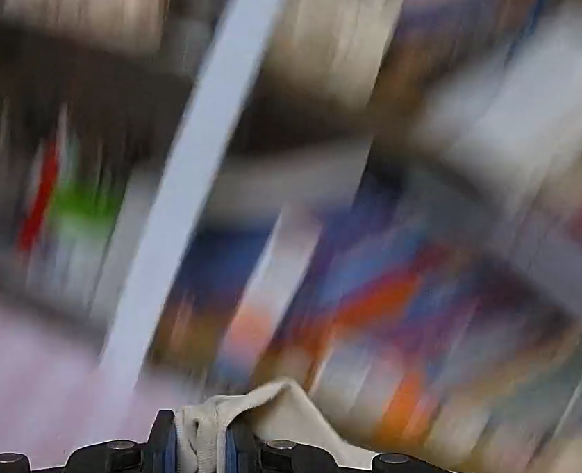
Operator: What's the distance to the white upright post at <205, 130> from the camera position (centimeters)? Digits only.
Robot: 41.3
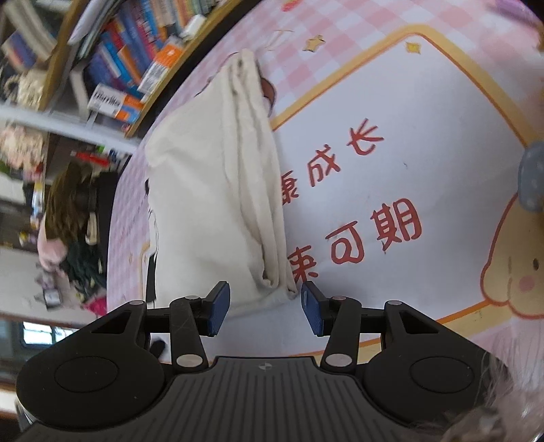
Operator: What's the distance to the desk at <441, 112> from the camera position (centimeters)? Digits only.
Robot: 11.5
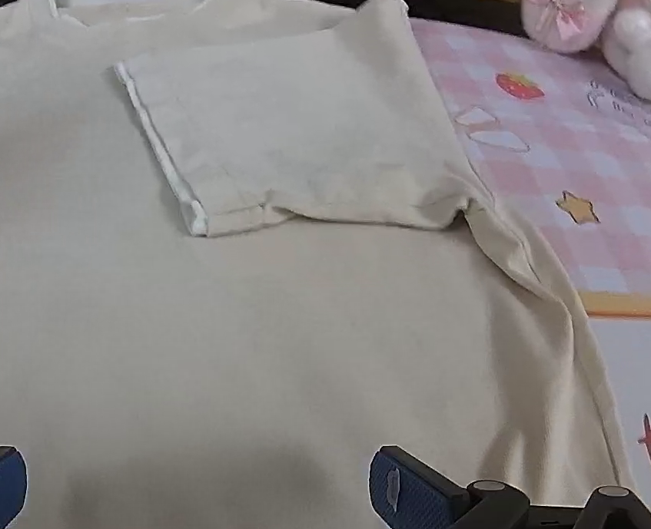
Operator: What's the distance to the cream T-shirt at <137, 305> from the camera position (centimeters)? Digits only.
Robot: 20.3
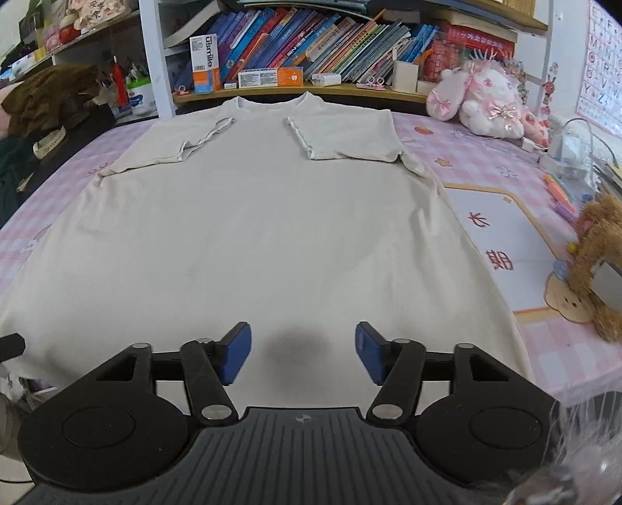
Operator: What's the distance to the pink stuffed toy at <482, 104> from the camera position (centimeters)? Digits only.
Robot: 43.7
